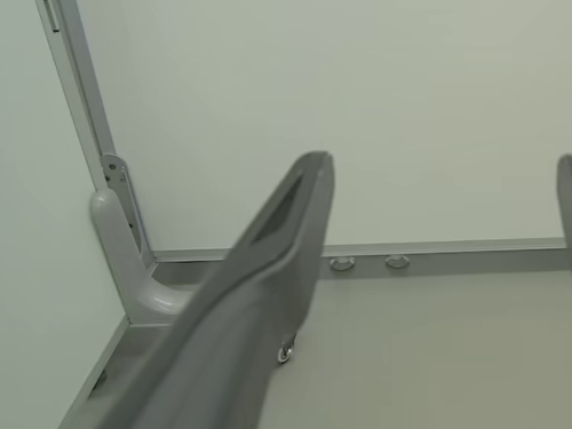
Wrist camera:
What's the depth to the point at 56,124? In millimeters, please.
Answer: About 601 mm.
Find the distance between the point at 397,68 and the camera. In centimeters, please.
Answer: Close to 65.0 cm.
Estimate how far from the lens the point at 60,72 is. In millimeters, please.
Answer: The camera is 602 mm from the point at 60,72.
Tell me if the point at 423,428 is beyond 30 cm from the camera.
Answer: Yes.
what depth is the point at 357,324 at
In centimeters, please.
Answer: Roughly 78.8 cm from the viewpoint.
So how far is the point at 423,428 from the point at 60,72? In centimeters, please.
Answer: It's about 53.2 cm.
